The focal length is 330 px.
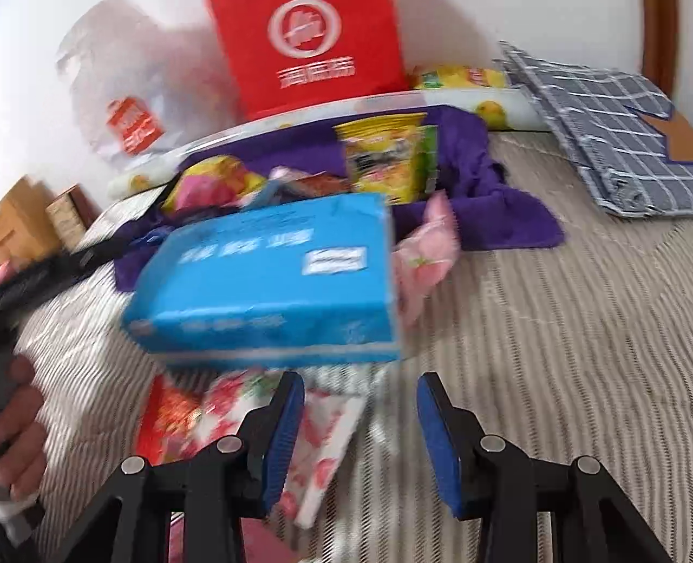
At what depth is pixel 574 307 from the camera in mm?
171

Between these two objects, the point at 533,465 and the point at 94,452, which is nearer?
the point at 533,465

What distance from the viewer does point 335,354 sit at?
168 millimetres

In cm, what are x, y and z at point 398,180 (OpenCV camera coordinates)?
(3.5, -6.8, 21.7)

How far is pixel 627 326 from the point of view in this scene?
151mm

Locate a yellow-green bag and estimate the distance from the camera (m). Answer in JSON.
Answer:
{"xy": [384, 162], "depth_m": 0.212}

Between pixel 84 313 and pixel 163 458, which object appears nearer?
pixel 163 458

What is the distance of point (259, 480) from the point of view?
0.066 meters

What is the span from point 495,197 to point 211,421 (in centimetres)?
20.9

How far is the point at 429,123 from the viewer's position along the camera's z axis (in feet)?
1.116

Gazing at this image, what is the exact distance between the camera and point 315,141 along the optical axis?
0.371m

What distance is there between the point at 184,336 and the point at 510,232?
0.216 metres

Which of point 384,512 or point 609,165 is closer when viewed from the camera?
point 384,512

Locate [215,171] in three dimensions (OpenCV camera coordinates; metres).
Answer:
(-0.115, -0.097, 0.267)

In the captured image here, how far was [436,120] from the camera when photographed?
1.097 feet

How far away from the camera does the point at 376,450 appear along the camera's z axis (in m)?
0.142

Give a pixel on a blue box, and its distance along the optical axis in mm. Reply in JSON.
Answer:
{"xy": [274, 277], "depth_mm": 152}

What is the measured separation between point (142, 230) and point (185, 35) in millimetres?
384

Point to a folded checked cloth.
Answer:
[630,137]

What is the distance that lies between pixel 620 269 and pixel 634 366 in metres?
0.081
